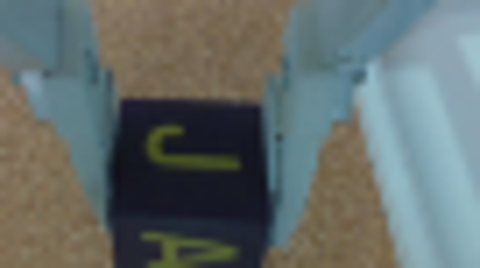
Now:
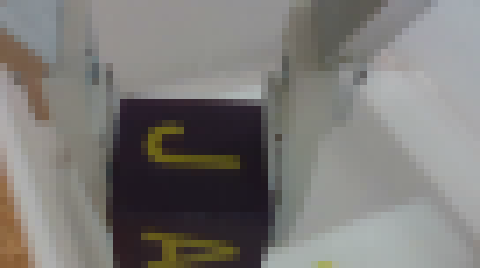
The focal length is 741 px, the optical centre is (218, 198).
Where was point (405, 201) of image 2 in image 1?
out of view
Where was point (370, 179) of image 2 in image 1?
out of view
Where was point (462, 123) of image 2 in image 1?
out of view
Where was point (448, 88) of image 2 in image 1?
out of view
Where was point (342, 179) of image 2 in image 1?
out of view
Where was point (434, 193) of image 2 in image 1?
out of view
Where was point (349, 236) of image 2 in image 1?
out of view
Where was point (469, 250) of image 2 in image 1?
out of view
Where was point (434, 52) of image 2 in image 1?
out of view
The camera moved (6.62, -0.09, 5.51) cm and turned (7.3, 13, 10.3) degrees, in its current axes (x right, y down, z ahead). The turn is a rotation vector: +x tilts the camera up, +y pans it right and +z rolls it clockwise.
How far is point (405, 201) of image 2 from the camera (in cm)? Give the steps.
Match in image 1: out of view, so can't triangulate
Depth ≈ 43.2 cm
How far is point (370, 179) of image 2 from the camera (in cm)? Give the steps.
Match in image 1: out of view, so can't triangulate
Depth ≈ 44.3 cm
